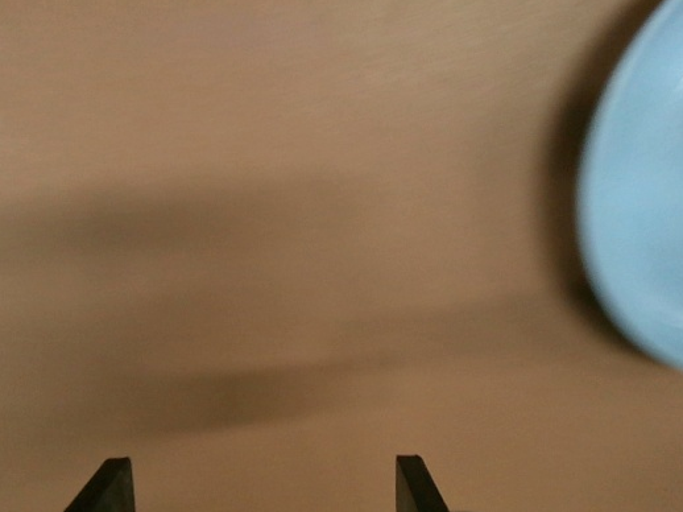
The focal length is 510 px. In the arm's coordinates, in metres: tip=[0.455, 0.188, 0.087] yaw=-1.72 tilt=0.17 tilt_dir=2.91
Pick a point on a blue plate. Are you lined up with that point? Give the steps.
Blue plate: at (648, 174)
Spot straight below the gripper: (277, 348)
Gap right in the image: about 0.169 m
Gap up in the image: about 0.083 m
Image right, in the arm's axes = (cos(yaw), sin(yaw)) = (cos(-1.72), sin(-1.72)) = (-0.149, -0.989)
Image up, in the arm's axes = (-sin(yaw), cos(yaw)) = (0.989, -0.149)
Move = gap right * image right + gap up * image up = 0.169 * (-0.149, -0.989) + 0.083 * (0.989, -0.149) = (0.057, -0.180) m
Target = tip + move = (0.455, 0.188) + (0.057, -0.180) = (0.512, 0.008) m
Distance to move = sqrt(0.057^2 + (-0.180)^2) = 0.189 m
Lined up (within 0.02 m)? 0.189 >= 0.02, so no
